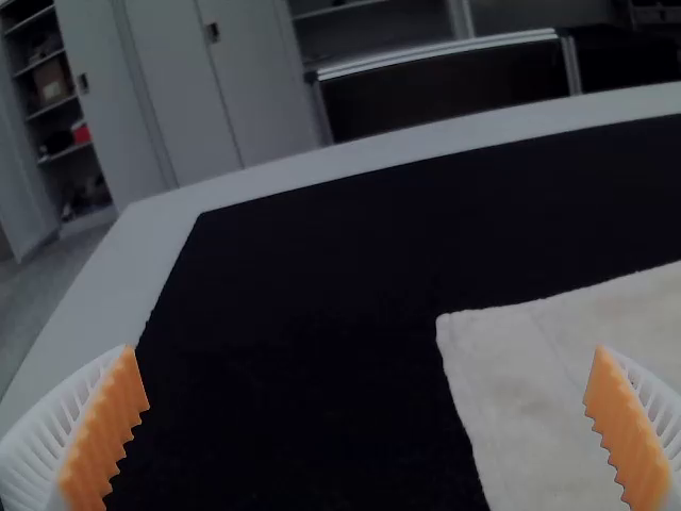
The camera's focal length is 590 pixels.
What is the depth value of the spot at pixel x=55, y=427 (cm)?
That's 9.3 cm.

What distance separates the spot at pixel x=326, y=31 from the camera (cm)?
Roughly 364.5 cm.

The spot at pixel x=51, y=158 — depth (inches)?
Roughly 136.8 in from the viewpoint.

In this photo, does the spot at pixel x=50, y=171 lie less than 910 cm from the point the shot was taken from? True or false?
True.

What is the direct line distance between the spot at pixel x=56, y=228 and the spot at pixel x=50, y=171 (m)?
Estimated: 0.429 m.

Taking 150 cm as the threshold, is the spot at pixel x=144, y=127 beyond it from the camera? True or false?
True.

